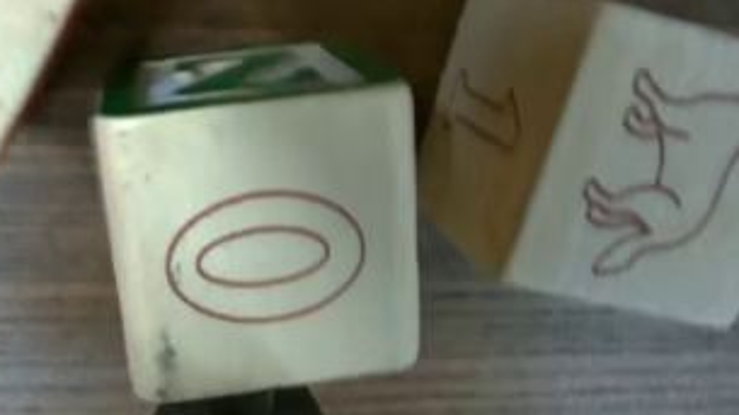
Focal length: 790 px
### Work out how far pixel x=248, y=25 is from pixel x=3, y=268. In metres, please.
Close to 0.047 m.

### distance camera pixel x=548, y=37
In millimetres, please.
I'd estimate 85 mm.

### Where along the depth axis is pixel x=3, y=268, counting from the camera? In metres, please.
Maybe 0.102 m.

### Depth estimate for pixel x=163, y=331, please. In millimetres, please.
Its depth is about 78 mm.

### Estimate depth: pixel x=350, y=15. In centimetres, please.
10.1 cm, roughly.

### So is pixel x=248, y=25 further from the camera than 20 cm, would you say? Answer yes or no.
No

